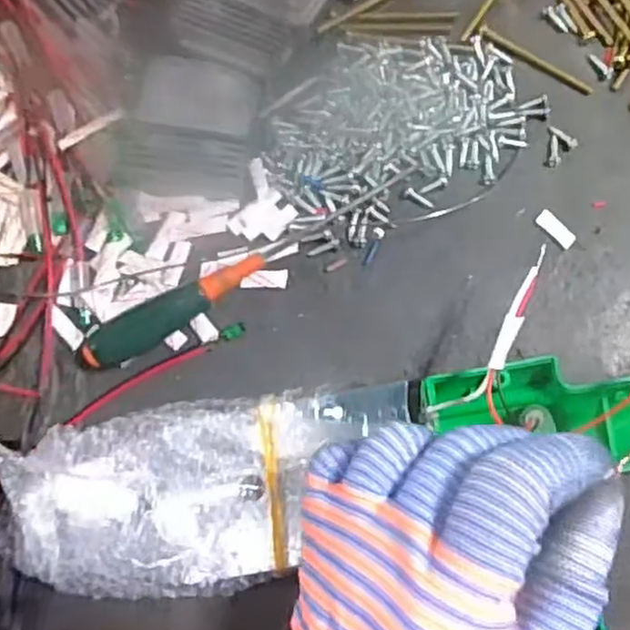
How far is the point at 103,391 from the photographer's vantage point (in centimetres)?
31.3

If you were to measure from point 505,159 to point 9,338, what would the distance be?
0.725 ft

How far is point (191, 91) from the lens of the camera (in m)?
0.318

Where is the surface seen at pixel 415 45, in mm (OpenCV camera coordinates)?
(46, -120, 309)

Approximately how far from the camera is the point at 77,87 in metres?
0.333

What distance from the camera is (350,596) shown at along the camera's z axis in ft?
0.626

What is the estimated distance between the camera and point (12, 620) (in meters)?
0.306

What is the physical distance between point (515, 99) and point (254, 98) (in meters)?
0.114

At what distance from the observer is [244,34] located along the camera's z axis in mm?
315

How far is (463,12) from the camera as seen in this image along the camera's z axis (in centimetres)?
31.1

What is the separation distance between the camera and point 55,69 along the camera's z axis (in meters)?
0.337

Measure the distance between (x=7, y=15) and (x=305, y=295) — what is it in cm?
18.3

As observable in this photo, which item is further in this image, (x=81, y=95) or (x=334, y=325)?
(x=81, y=95)

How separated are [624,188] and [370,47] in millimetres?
128

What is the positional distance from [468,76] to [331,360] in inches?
5.41

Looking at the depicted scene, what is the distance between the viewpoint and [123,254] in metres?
0.319

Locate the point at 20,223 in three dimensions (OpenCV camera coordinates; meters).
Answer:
(-0.119, -0.039, 0.332)

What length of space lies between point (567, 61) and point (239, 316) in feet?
0.600

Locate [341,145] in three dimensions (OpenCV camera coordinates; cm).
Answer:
(1.4, -7.4, 30.9)

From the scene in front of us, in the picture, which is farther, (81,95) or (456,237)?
(81,95)
